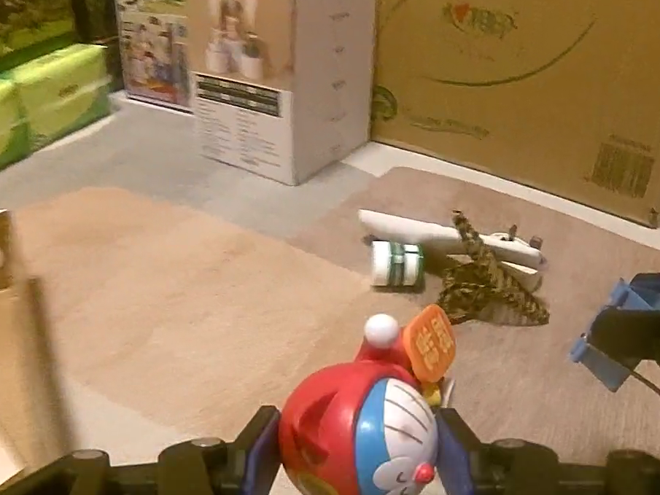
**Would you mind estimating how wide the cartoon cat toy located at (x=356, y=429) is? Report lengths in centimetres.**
I'd say 4.1 cm.

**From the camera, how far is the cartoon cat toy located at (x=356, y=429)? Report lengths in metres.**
Its depth is about 0.131 m.

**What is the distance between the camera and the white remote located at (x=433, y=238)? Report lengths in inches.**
Approximately 14.9 in.

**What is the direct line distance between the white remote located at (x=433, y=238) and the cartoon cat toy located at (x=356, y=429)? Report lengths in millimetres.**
About 263 mm.

